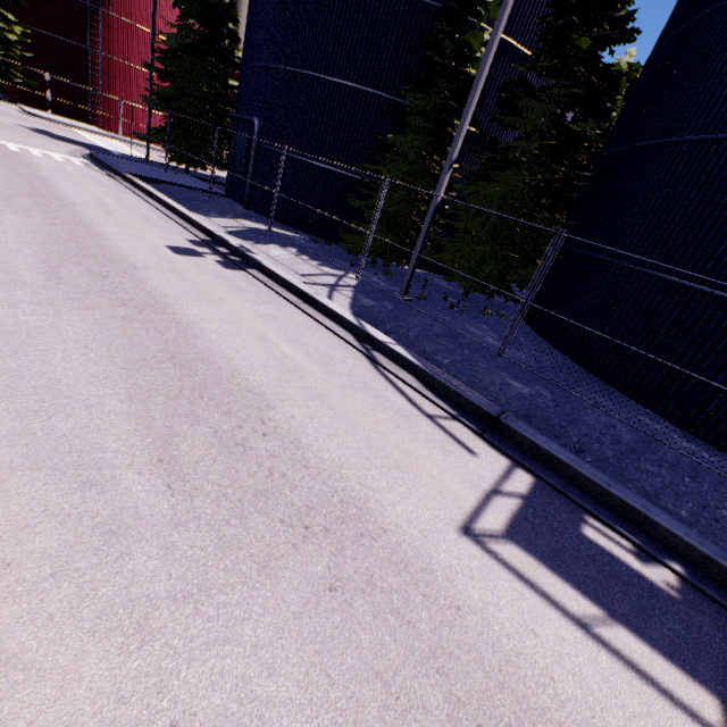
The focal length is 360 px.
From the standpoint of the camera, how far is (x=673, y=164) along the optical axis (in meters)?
9.23

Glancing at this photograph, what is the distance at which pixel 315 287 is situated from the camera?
1062 cm

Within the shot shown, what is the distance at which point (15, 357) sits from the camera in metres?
4.11

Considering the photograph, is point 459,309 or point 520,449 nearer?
point 520,449

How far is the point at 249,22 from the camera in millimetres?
17312

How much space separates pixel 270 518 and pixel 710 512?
22.9 feet

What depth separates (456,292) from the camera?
50.3 feet

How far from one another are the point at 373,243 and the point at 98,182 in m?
10.7

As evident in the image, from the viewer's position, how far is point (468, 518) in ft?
13.2

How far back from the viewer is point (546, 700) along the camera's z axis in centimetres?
263

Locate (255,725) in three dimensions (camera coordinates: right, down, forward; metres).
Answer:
(-0.62, 2.05, 2.06)

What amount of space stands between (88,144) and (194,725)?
30.8 meters

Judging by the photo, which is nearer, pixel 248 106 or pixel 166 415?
pixel 166 415

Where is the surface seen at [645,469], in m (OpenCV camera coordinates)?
(5.01, 1.89, 6.45)

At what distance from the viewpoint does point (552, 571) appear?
12.2 ft

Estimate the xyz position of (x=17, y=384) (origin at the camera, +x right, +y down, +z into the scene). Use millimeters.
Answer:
(-3581, 218, 3764)

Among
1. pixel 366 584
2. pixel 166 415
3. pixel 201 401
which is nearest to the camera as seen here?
pixel 366 584

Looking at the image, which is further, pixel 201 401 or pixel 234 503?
pixel 201 401

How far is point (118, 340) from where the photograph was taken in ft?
16.5

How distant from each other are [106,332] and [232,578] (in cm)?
409

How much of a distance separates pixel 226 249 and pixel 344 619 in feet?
33.6

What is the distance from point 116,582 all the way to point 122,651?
452 mm

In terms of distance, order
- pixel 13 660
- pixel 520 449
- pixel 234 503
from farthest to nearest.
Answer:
1. pixel 520 449
2. pixel 234 503
3. pixel 13 660
